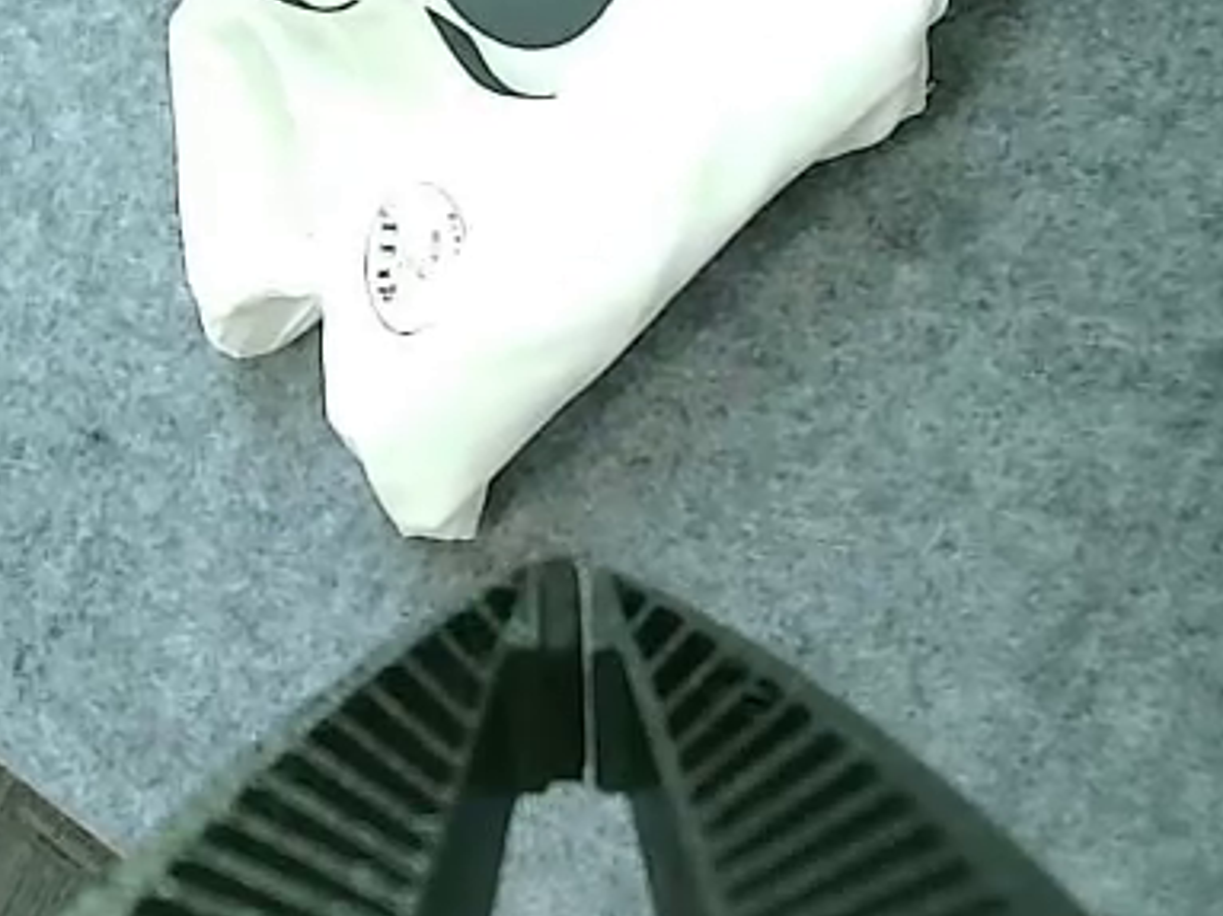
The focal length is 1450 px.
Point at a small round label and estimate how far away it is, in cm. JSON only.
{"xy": [419, 228], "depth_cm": 24.3}
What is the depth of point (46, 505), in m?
0.280
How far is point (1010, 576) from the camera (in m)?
0.235
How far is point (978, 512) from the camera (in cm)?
23.8
